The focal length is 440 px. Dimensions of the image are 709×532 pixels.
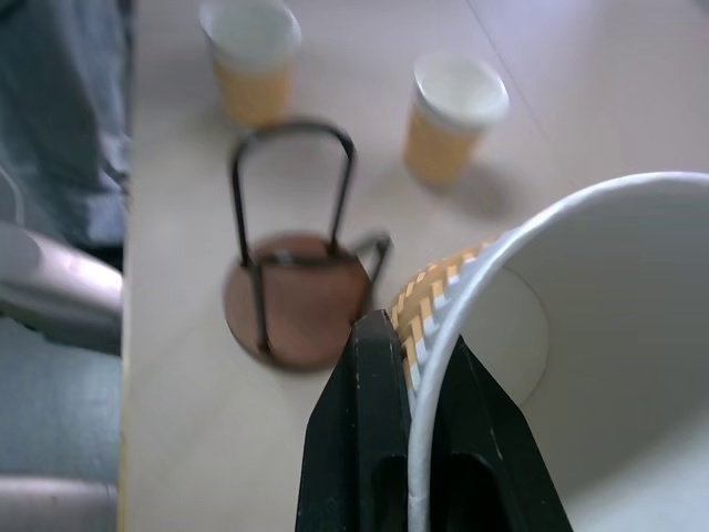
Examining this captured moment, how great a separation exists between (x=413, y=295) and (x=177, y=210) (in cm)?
29.6

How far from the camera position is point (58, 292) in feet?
1.357

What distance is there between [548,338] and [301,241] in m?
0.230

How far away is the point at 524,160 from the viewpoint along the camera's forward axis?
429 mm

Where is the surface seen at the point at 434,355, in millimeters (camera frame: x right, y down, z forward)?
(12, 13, 62)

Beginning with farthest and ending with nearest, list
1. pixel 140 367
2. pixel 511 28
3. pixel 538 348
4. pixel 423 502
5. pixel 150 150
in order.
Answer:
pixel 511 28 > pixel 150 150 > pixel 140 367 > pixel 538 348 > pixel 423 502

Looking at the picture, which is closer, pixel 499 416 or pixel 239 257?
pixel 499 416

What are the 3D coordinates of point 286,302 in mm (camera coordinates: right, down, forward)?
(-44, 25, 305)

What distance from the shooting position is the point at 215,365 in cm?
28.6

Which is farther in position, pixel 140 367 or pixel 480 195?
pixel 480 195

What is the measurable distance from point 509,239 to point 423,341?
0.066ft

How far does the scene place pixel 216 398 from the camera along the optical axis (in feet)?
0.908

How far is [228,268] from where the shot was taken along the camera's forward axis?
1.053ft

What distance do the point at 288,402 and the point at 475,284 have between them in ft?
0.795

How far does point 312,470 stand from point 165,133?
381 mm

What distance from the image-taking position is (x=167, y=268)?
0.315 metres

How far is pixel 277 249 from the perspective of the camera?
1.065 ft

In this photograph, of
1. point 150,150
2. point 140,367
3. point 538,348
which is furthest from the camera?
point 150,150

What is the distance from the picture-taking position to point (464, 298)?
0.062m

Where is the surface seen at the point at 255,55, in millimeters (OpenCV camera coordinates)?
(-68, -154, 316)

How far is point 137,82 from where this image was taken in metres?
0.400

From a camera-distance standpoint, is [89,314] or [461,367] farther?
[89,314]

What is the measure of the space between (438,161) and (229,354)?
0.739 feet
